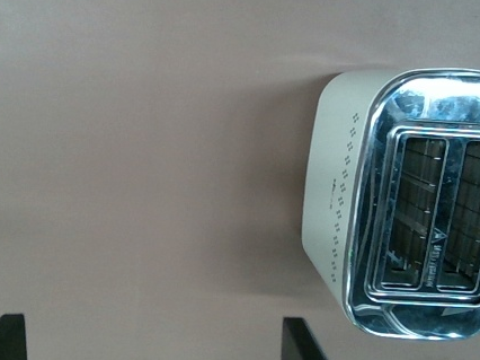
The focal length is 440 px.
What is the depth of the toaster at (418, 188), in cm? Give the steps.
Actual span ≈ 24.6 cm
Opposite edges: (398, 336), (436, 69)
Span in the image = √((436 − 398)² + (336 − 69)²) = 270 px
Distance from the camera = focal length × actual span ÷ span in the image = 440 × 24.6 ÷ 270 = 40.1 cm
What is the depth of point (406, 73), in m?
0.364
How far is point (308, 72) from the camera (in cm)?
52.9
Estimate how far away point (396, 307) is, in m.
0.403
